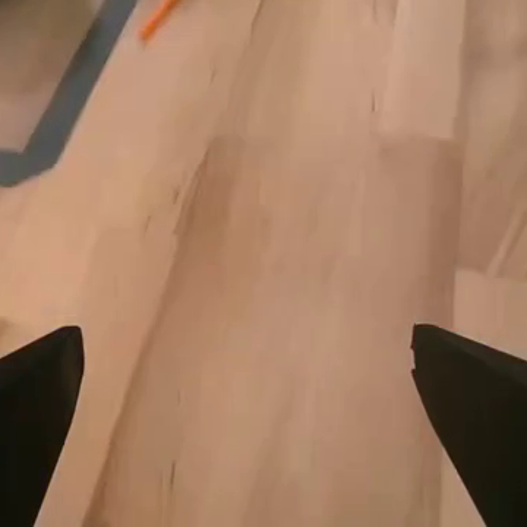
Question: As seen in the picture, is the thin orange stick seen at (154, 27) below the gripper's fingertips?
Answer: no

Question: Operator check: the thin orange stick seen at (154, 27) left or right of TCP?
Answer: left

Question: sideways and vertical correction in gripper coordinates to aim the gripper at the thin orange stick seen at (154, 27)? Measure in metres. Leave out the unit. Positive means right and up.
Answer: (-0.050, 0.102)

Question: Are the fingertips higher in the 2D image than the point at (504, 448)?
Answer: yes

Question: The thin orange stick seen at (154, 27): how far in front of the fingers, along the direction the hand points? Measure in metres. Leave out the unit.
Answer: 0.278

